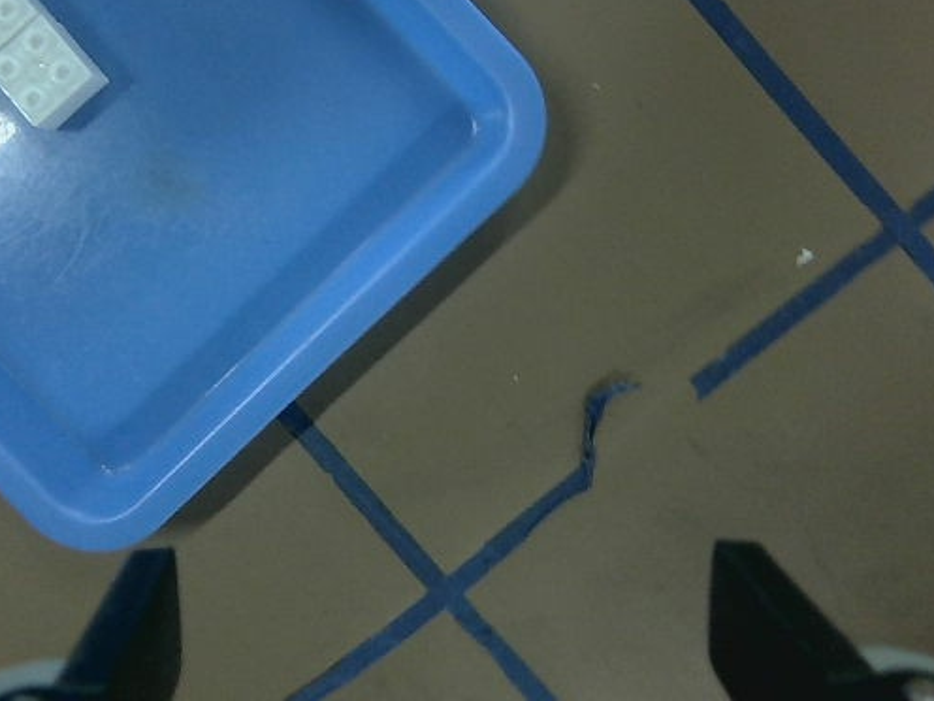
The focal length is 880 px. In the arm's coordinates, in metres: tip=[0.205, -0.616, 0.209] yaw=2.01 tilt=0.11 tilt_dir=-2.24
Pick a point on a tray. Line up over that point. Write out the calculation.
Tray: at (100, 296)
Where the gripper would land: (431, 382)
Error right in the image ≈ -0.139 m
Error up in the image ≈ 0.039 m
Image right, in the arm's axes = (cos(yaw), sin(yaw)) = (cos(2.01), sin(2.01)) = (-0.425, 0.905)
Image up, in the arm's axes = (-sin(yaw), cos(yaw)) = (-0.905, -0.425)
Move = error right × image right + error up × image up = -0.139 × (-0.425, 0.905) + 0.039 × (-0.905, -0.425) = (0.024, -0.142) m
Target = tip + move = (0.205, -0.616) + (0.024, -0.142) = (0.229, -0.758) m
Distance to move = √(0.024² + (-0.142)²) = 0.144 m
Lined up already (within 0.02 m)? 0.144 ≥ 0.02, so no
